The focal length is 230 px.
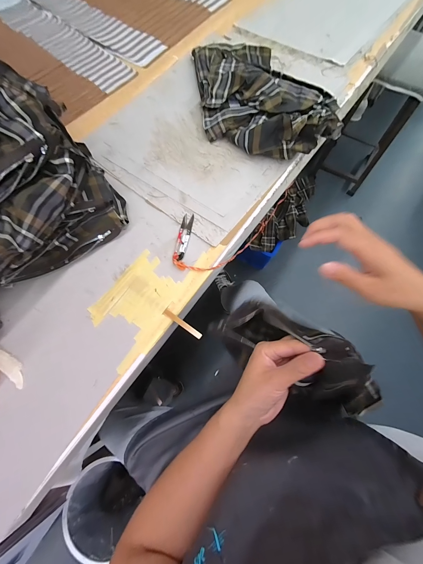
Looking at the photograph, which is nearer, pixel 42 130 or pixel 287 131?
pixel 42 130

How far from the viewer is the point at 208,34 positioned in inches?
26.43

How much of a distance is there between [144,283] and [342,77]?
2.301ft

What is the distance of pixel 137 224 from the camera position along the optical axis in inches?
18.55

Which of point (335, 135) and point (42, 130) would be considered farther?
point (335, 135)

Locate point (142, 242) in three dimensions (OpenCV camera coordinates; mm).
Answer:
(-136, -78, 459)

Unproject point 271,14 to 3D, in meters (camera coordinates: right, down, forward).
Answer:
(0.181, -0.802, 0.694)

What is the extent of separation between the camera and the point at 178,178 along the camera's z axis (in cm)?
50.9

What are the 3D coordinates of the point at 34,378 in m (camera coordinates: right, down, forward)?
(-0.296, 0.161, 0.386)

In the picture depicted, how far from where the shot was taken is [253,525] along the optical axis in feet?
0.668

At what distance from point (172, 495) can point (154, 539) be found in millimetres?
40

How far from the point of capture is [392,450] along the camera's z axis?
213mm

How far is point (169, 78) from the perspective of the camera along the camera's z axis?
0.615 metres

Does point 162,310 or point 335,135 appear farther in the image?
point 335,135

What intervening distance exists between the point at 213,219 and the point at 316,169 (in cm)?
110.4

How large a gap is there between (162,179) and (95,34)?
560mm

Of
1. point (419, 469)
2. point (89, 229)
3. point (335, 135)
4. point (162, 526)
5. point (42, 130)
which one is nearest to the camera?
point (419, 469)

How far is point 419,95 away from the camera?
832mm

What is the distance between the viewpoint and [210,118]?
1.787 ft

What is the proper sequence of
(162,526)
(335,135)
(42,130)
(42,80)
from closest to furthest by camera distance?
(162,526), (42,130), (335,135), (42,80)

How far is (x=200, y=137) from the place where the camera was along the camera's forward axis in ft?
1.792

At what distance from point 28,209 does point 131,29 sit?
0.705 m

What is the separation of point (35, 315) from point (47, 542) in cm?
194.4
